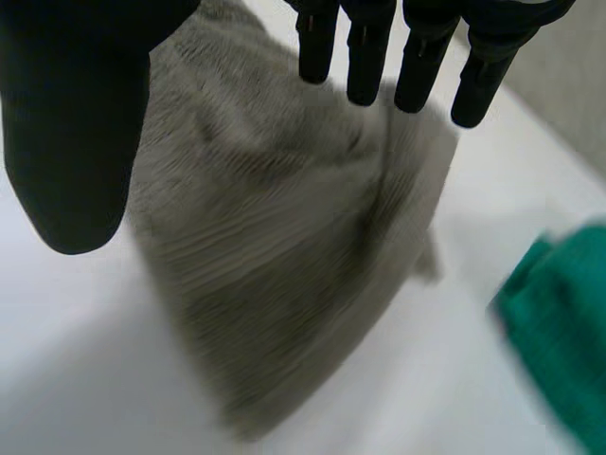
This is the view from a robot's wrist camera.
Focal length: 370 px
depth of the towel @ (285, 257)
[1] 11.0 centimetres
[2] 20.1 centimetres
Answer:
2
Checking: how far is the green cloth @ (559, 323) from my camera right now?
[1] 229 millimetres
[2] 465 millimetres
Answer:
1
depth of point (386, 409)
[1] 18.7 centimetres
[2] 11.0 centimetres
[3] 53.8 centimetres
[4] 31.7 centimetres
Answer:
1
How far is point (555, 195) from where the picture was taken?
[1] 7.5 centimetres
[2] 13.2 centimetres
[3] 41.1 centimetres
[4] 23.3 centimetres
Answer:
3
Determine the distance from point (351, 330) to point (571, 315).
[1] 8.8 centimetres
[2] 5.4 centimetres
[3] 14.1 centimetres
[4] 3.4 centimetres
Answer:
3
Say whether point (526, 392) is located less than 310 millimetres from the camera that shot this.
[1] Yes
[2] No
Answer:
1
